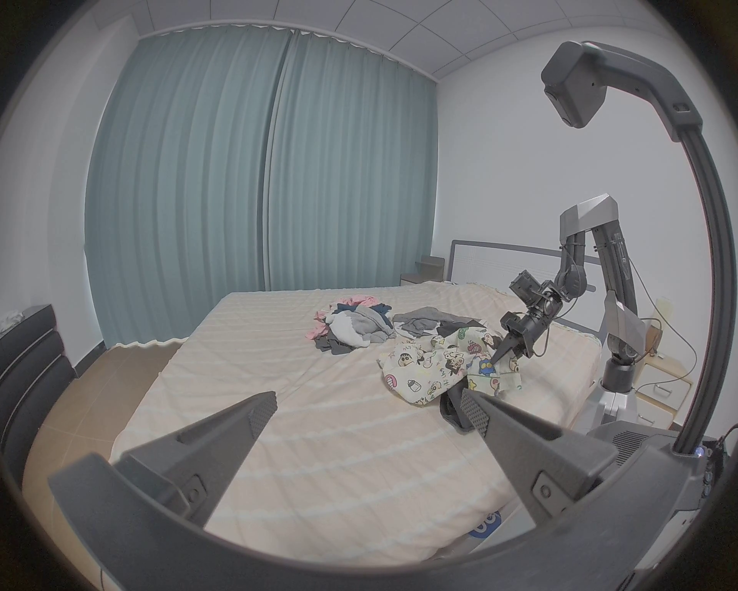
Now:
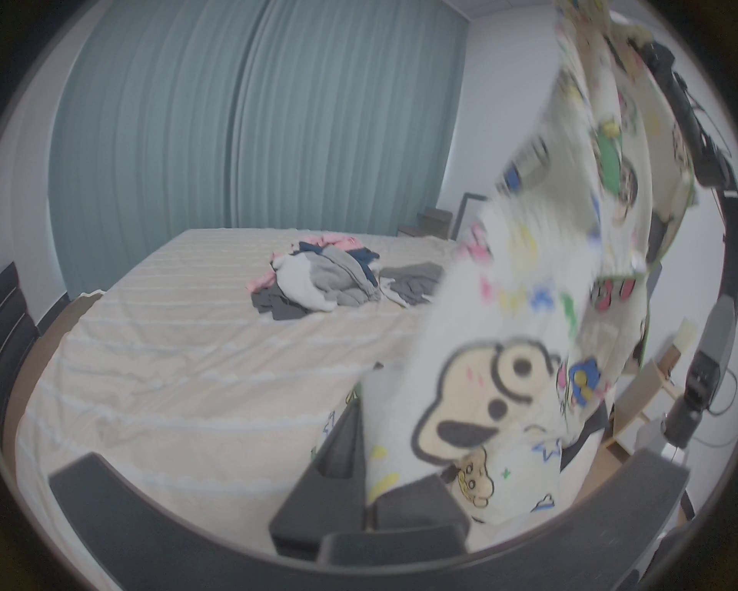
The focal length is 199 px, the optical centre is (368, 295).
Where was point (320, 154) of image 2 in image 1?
[331, 225]
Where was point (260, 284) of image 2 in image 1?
[317, 334]
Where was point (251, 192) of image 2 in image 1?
[279, 261]
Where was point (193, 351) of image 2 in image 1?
[291, 375]
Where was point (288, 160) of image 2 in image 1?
[306, 233]
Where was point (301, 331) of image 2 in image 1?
[352, 358]
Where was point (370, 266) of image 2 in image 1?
[386, 315]
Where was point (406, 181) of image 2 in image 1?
[402, 237]
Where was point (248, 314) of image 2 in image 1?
[315, 352]
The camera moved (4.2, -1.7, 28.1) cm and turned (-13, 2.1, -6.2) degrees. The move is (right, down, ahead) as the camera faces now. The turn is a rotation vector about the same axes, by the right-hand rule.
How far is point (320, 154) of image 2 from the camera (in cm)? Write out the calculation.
Same point in image 1: (331, 225)
Lens distortion: too large to triangulate
Depth by eye ≈ 115.3 cm
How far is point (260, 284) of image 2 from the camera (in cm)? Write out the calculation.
Same point in image 1: (317, 334)
Lens distortion: too large to triangulate
Depth by eye ≈ 46.0 cm
